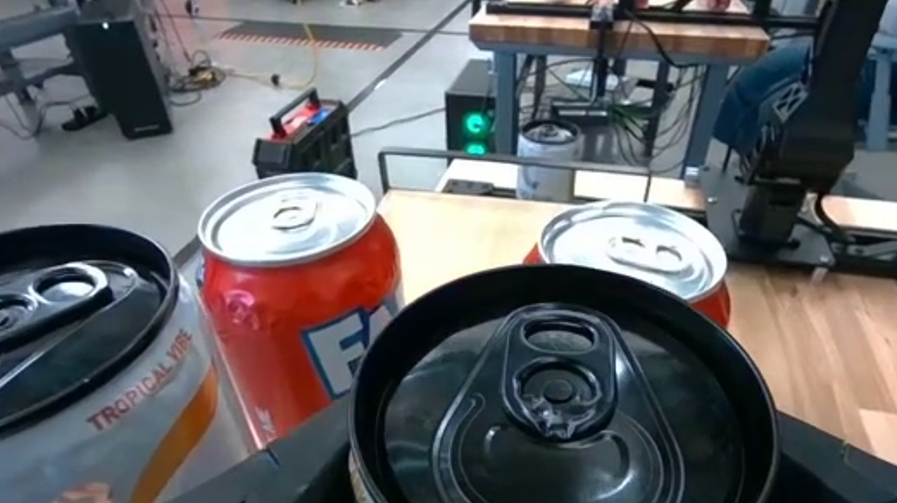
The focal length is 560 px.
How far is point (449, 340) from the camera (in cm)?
8.7
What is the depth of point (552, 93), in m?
2.854
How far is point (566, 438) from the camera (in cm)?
7.0
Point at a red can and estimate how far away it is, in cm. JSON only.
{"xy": [302, 259], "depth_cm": 15.8}
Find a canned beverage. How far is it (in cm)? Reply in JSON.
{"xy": [635, 240], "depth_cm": 16.7}
